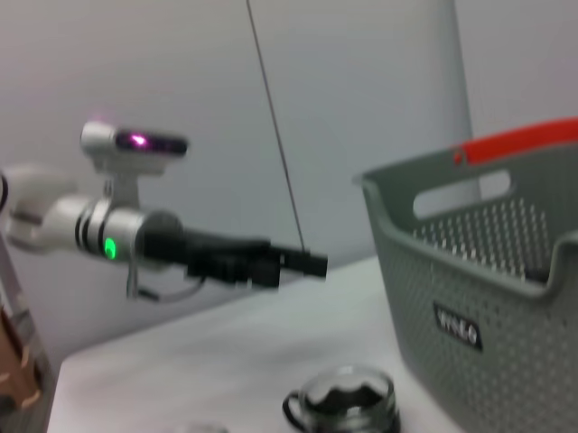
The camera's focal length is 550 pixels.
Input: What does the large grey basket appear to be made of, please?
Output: It appears to be made of plastic.
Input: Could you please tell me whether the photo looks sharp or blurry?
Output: Rather blurry
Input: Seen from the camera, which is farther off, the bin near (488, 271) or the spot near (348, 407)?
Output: Probably the spot near (348, 407).
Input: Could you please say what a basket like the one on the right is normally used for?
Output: Holding and carrying items
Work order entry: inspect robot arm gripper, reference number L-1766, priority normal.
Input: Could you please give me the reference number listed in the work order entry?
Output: L-1766
